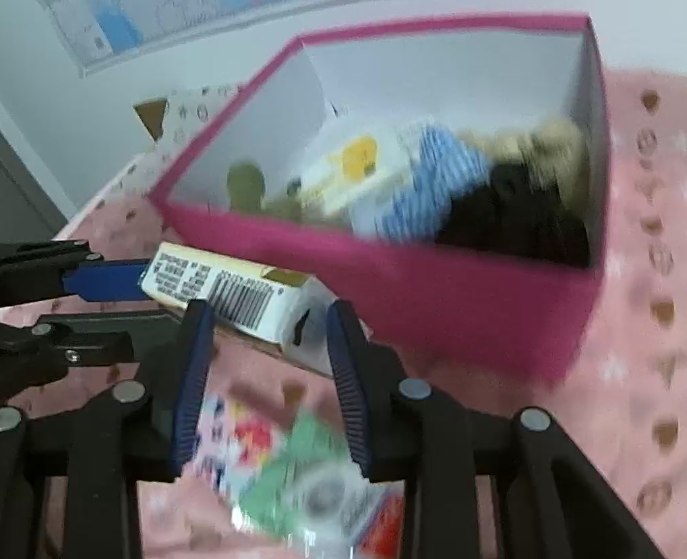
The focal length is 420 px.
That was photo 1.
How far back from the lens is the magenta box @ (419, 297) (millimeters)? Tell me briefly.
Close to 202 mm.
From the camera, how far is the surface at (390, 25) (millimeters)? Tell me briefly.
Estimated at 319 mm.
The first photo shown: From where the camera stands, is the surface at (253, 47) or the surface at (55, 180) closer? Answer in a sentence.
That's the surface at (253, 47).
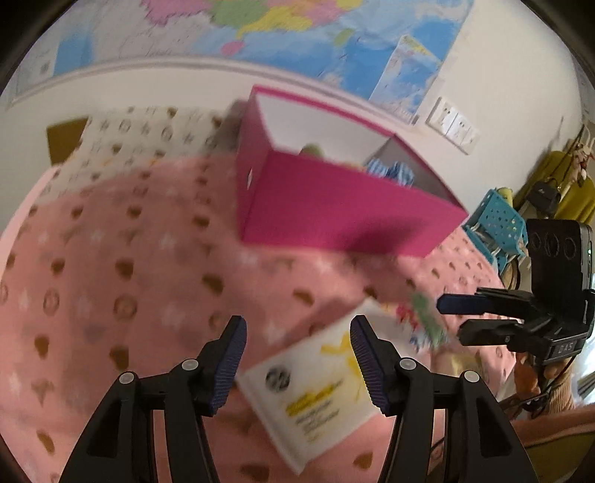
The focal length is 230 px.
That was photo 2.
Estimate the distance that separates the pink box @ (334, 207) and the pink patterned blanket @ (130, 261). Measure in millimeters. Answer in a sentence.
That's roughly 187 mm.
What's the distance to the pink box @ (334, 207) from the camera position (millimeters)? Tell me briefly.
200 mm from the camera.
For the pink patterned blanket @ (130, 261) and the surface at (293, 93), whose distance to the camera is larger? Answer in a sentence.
My answer is the surface at (293, 93).
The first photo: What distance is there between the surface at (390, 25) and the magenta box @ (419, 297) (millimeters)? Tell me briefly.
Best guess: 258 mm.
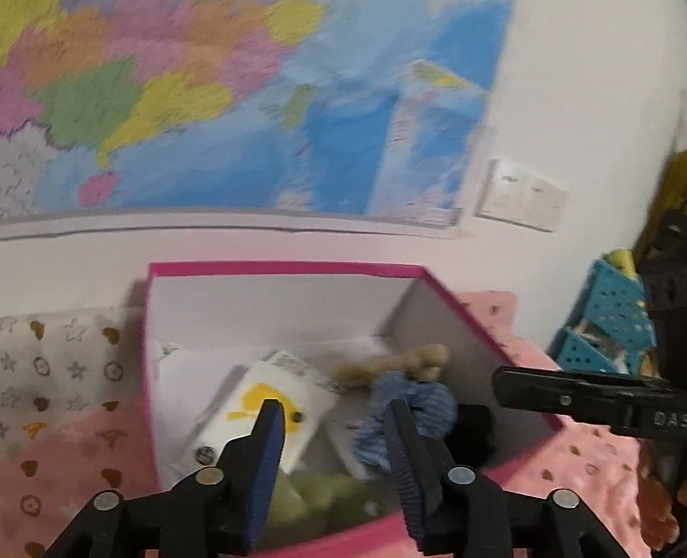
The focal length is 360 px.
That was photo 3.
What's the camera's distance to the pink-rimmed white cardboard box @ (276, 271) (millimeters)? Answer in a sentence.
The camera is 326 mm from the pink-rimmed white cardboard box @ (276, 271).
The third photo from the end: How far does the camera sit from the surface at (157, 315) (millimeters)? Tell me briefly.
Somewhere near 126 mm.
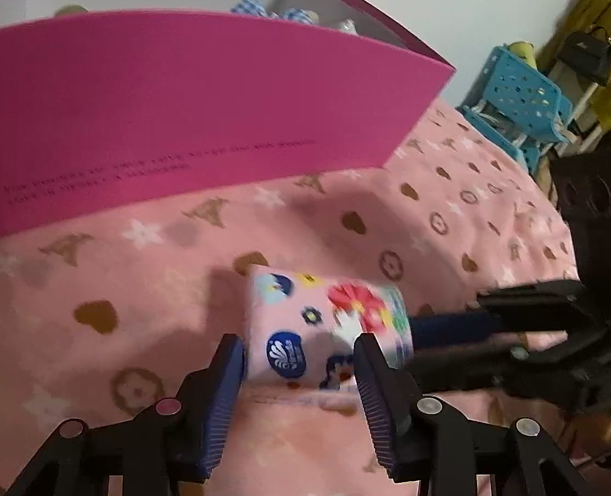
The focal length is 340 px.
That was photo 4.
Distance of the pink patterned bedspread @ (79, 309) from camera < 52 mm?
nope
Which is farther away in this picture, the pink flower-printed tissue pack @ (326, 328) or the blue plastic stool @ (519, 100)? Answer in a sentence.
The blue plastic stool is further away.
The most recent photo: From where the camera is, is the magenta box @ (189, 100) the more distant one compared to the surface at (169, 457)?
yep
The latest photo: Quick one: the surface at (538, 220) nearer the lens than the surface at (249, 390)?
nope
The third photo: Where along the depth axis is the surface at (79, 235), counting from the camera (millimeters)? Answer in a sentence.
The camera is 249 mm from the surface at (79, 235).
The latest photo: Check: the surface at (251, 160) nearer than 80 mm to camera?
nope
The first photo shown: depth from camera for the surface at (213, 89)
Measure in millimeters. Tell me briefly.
About 502 mm.
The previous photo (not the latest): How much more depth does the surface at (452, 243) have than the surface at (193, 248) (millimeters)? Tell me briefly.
Around 164 mm deeper.
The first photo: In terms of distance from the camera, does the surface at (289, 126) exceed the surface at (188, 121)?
nope
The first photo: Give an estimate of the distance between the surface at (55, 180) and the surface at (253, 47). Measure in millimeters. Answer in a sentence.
I get 1219 mm.
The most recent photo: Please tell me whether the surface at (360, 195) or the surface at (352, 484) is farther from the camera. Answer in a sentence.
The farther one is the surface at (360, 195).
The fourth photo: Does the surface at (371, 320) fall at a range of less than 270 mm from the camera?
yep
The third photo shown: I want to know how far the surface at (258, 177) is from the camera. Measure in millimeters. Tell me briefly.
310 mm, roughly.
